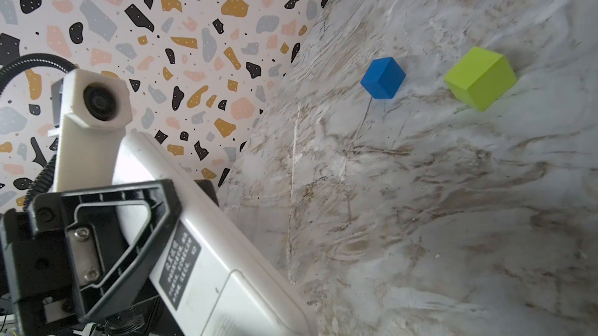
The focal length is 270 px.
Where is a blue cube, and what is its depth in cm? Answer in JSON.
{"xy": [382, 78], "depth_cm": 29.7}
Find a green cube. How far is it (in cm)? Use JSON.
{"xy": [480, 83], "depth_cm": 20.4}
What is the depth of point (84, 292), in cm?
13.6
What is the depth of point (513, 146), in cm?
19.1
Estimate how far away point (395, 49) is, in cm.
34.2
